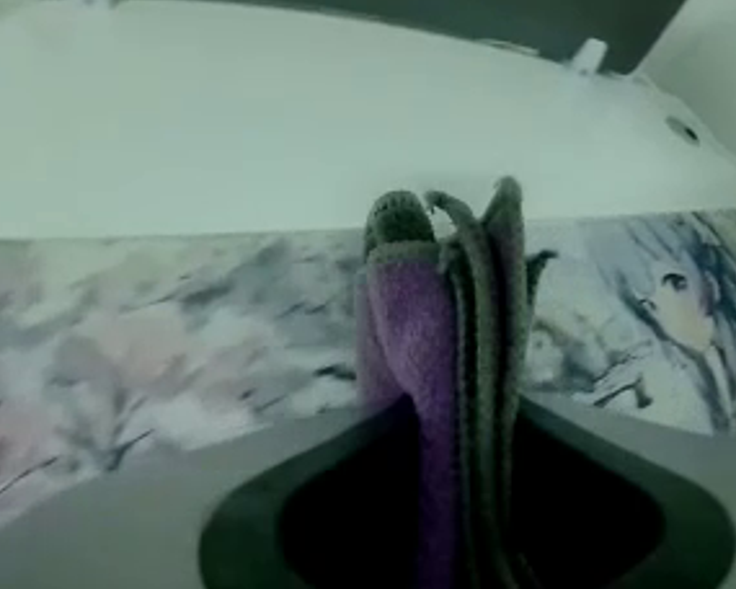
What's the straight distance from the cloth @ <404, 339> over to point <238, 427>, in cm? My estimate is 11.4 centimetres.
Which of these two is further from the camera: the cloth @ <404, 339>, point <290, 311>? Point <290, 311> is further.
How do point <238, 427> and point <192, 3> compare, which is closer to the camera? Point <238, 427> sits closer.
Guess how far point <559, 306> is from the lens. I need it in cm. The camera is 23.9 centimetres from point <559, 306>.
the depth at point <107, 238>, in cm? Maybe 20.3 centimetres.
